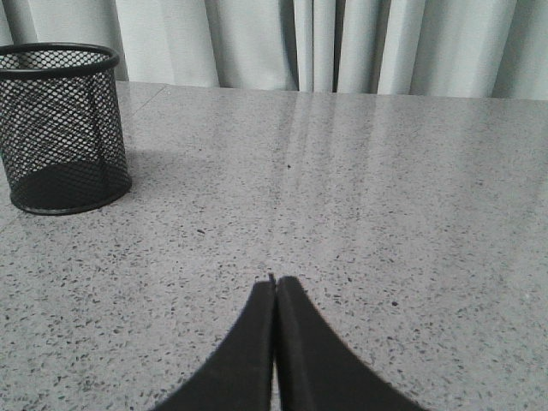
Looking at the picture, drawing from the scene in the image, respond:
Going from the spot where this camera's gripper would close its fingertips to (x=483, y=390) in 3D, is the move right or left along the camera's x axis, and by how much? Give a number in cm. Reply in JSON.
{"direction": "right", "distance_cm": 8.5}

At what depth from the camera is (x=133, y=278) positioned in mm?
230

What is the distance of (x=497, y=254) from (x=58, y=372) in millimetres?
244

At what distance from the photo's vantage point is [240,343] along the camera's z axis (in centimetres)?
8.1

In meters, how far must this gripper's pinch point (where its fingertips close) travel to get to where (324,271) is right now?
0.127

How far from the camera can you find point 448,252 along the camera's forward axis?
26.0 cm

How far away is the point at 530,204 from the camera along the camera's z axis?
1.042 feet

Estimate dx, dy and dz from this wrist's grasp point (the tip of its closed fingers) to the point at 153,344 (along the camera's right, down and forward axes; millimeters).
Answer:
(-57, 35, 74)

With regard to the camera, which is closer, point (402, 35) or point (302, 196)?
point (302, 196)

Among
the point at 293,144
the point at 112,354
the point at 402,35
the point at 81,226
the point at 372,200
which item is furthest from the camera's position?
the point at 402,35

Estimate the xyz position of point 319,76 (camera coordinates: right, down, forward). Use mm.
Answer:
(60, -170, 593)

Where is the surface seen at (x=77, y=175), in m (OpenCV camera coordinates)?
(-0.131, -0.014, 0.278)

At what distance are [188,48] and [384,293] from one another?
472mm

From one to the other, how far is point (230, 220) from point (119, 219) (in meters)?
0.074

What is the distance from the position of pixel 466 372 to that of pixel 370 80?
0.506 m

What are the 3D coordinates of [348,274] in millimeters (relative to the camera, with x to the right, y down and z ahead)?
(41, 44, 239)

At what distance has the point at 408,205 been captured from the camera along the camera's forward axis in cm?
31.1

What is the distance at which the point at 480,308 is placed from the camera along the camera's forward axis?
8.58 inches

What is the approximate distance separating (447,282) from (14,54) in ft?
1.045

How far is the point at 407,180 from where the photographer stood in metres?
0.348

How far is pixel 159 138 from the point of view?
416mm

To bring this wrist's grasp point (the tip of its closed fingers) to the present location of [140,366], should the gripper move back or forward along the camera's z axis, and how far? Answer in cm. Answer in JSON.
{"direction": "forward", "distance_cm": 6.3}

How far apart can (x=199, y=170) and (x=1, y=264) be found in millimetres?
158

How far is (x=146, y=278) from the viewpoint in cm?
23.0

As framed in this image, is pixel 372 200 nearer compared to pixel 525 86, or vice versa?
pixel 372 200

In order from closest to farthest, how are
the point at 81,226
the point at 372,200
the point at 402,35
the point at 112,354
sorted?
1. the point at 112,354
2. the point at 81,226
3. the point at 372,200
4. the point at 402,35

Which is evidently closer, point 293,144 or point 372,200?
point 372,200
